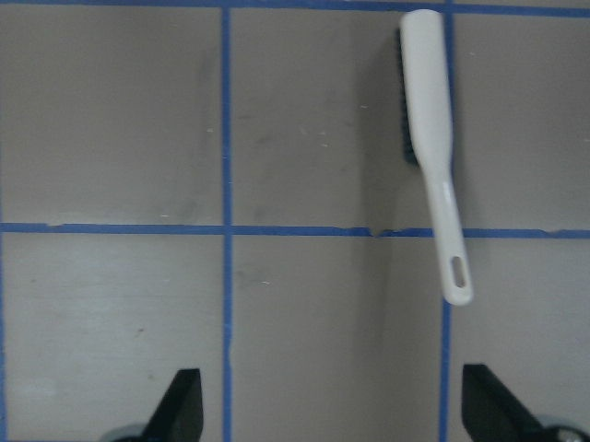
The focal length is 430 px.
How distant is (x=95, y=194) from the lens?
0.453 metres

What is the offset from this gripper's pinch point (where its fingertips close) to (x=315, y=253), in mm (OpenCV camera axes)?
(9, -24, 302)

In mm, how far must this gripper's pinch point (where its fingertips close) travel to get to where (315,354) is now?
320

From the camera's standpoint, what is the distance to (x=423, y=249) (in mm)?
465

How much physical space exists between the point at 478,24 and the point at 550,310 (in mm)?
322

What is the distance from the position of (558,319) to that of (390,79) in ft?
1.061

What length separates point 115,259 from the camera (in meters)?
0.457

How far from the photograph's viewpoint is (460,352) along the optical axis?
18.60 inches

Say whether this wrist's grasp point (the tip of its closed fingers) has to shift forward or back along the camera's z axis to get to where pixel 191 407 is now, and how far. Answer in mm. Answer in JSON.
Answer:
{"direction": "back", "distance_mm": 28}

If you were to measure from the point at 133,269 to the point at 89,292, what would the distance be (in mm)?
53

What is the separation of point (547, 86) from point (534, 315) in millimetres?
250

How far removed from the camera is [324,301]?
0.466m

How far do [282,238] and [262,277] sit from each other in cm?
4.7

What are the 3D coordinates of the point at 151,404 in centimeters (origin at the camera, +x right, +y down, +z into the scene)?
(-15.8, 19.9, 46.7)

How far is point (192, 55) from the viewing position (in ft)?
1.469

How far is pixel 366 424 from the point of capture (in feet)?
1.555

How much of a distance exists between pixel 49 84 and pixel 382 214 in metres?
0.376

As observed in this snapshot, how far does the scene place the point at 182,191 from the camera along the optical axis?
0.455 metres

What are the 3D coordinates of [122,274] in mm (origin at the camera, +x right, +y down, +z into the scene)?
(-186, 56, 458)

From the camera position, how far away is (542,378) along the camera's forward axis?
0.476 metres

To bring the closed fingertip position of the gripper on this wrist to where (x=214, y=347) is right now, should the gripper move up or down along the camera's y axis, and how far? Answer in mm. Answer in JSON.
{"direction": "down", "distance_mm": 78}

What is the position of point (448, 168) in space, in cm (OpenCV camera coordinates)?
(14.4, -5.1, 40.5)
